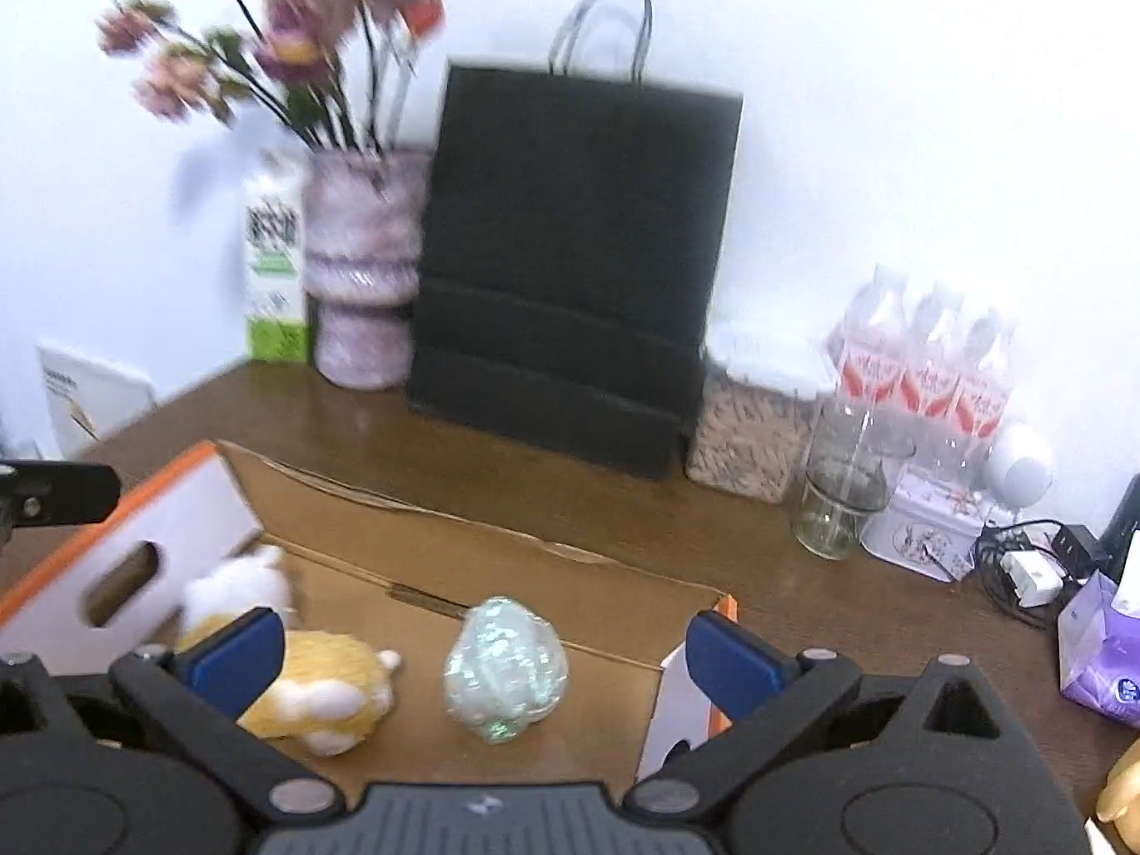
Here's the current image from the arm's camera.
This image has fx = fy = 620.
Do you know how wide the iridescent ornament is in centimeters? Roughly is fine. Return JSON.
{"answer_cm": 6}

